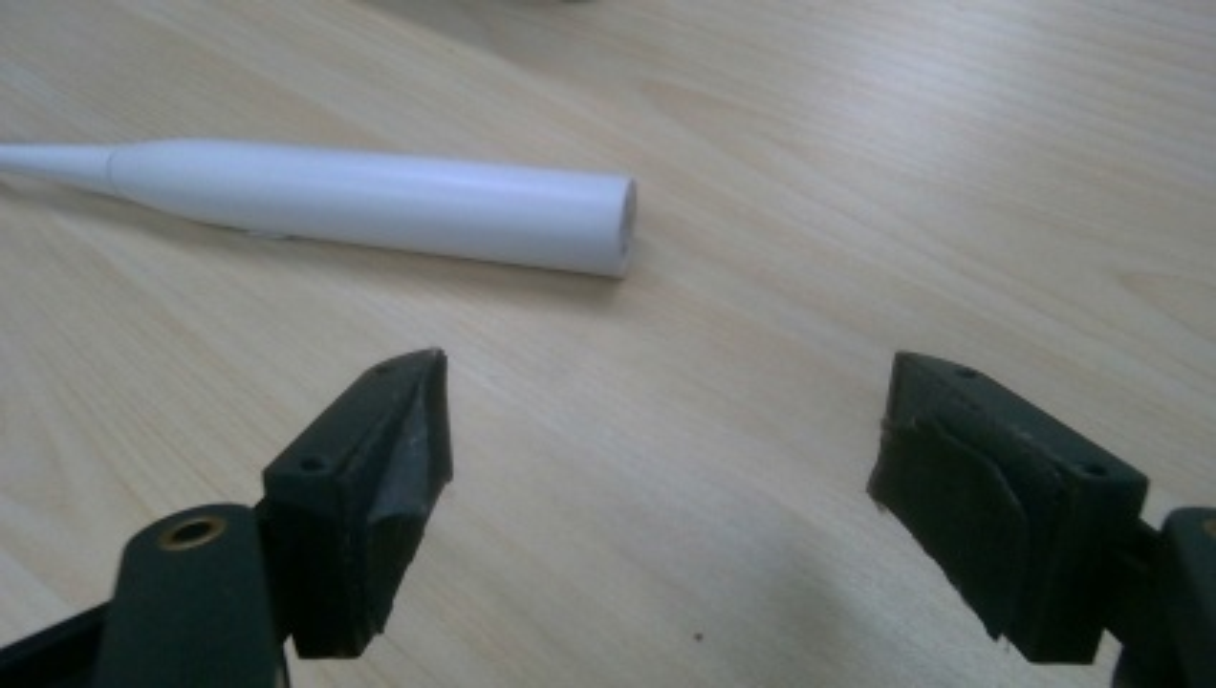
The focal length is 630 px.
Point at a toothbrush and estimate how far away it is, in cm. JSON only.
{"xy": [520, 216], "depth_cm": 15.7}
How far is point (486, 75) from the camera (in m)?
0.215
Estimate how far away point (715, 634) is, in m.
0.124
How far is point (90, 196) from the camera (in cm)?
19.8
